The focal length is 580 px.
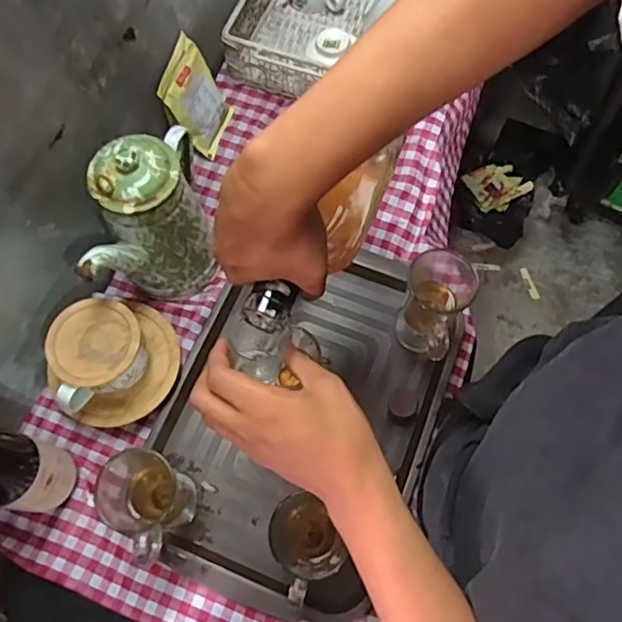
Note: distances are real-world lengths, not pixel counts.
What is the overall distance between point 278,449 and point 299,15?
2.385ft

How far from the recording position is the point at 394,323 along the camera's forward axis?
0.73 metres

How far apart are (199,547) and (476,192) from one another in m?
1.06

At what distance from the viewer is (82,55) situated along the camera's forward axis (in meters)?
0.57

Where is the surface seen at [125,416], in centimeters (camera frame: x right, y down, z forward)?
(-21.5, 12.2, 66.6)

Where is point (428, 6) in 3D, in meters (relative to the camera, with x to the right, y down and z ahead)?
(0.061, -0.157, 0.298)

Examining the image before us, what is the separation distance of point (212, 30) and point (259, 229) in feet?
1.84

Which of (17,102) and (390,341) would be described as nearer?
(17,102)

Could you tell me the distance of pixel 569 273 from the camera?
1.51 meters

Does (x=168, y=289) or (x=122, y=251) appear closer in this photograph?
(x=122, y=251)

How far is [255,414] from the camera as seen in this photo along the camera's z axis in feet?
1.25

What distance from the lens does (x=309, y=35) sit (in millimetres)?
856

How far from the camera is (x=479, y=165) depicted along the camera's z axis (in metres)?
1.46

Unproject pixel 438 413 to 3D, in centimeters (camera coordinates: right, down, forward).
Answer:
(14.9, 12.0, 67.2)

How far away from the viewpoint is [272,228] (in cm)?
37.0

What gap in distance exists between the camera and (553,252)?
60.13 inches

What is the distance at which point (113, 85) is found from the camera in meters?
0.63

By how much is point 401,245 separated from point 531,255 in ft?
2.92

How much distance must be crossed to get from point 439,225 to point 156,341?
1.395 feet

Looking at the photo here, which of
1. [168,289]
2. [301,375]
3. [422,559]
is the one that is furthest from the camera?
[168,289]

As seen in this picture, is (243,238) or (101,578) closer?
(243,238)

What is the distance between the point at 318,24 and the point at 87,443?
0.67 metres

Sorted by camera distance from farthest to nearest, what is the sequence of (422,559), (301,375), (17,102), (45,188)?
(45,188) → (17,102) → (301,375) → (422,559)
